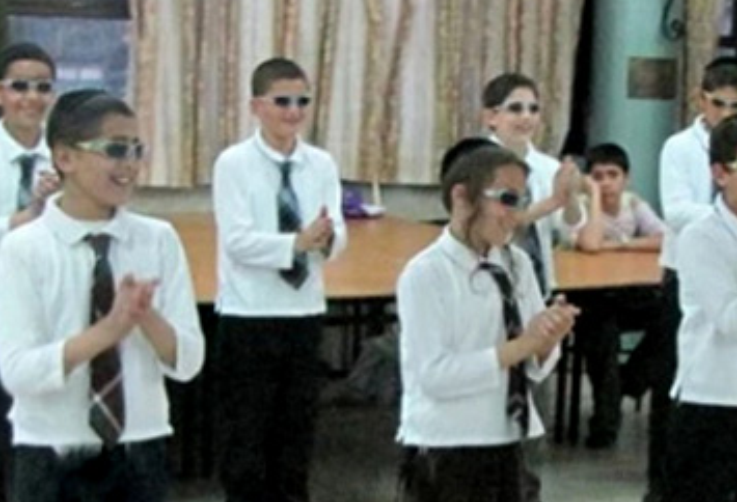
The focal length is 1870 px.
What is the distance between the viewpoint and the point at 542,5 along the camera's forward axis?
8961 millimetres

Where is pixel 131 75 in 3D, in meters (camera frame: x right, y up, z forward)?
(-1.03, 0.76, 8.15)

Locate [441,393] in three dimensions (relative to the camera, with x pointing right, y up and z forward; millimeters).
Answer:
(145, -284, 3722)

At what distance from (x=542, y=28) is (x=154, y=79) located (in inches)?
77.7

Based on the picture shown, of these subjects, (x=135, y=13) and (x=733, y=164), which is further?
(x=135, y=13)

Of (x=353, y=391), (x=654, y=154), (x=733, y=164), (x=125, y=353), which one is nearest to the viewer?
(x=125, y=353)

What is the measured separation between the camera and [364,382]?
7152mm

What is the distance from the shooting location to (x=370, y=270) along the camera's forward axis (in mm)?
6762

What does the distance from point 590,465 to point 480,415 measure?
136 inches

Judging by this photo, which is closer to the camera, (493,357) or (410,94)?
(493,357)

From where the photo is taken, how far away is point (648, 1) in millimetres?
9076

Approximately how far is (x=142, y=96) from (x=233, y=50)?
0.47 m

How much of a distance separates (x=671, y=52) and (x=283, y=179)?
415 centimetres

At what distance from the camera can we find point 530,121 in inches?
221

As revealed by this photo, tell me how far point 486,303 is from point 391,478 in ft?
10.5

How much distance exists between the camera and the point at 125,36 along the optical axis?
322 inches

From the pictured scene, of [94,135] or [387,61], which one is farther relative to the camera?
[387,61]

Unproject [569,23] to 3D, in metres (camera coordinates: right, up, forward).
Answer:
(0.97, 1.09, 9.05)

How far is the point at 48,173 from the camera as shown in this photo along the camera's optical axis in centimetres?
478

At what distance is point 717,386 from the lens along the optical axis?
164 inches

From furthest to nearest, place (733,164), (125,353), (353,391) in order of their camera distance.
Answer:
(353,391) → (733,164) → (125,353)

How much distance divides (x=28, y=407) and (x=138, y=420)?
207 mm

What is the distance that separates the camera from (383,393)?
7207 millimetres
